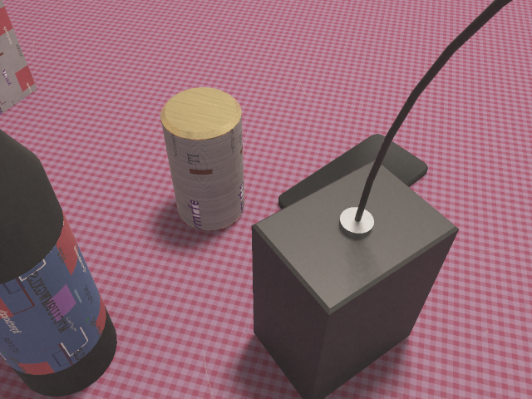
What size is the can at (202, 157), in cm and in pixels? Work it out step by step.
Actual size ≈ 13.1 cm
Endpoints: (200, 87), (205, 229)
Size in the image = √((205 − 200)² + (229 − 87)²) = 142 px
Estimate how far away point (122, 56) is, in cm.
68.2
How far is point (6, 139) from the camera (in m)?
0.257
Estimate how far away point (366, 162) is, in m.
0.538
